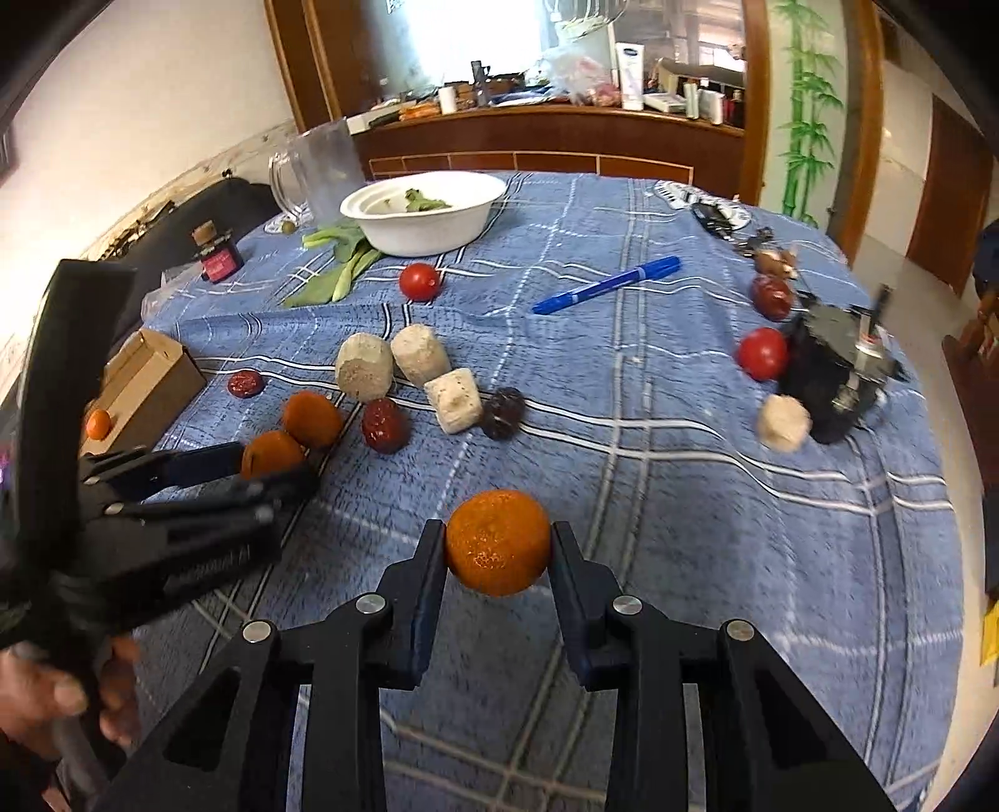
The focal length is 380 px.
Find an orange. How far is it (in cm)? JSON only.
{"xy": [497, 542], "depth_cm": 10.4}
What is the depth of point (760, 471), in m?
0.147
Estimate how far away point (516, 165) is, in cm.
74.4
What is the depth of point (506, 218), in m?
0.345
